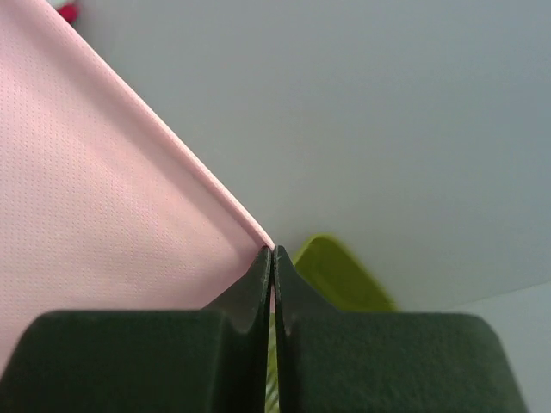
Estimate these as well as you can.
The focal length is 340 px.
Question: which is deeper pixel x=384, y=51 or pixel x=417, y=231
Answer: Pixel x=417, y=231.

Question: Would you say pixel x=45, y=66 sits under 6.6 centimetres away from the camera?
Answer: No.

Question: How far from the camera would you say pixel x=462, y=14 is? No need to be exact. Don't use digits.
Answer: Forty-two centimetres.

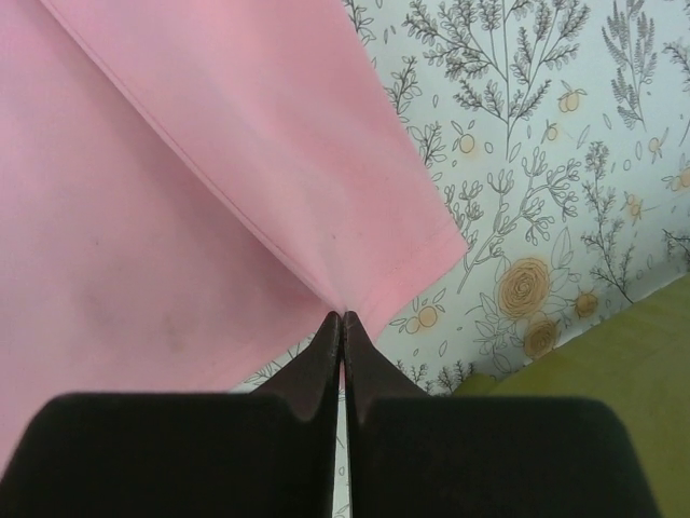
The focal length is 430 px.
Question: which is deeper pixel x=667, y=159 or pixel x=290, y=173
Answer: Pixel x=667, y=159.

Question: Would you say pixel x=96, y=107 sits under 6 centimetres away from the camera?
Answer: No.

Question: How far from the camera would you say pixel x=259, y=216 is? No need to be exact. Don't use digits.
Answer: Seventeen centimetres.

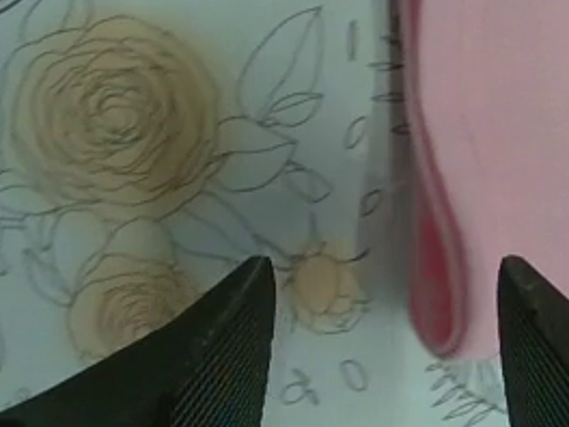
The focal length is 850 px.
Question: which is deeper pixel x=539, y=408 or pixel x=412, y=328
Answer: Pixel x=412, y=328.

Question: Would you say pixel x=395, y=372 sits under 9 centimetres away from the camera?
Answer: No.

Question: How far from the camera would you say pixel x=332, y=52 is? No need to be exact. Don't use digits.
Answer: Seventeen centimetres.

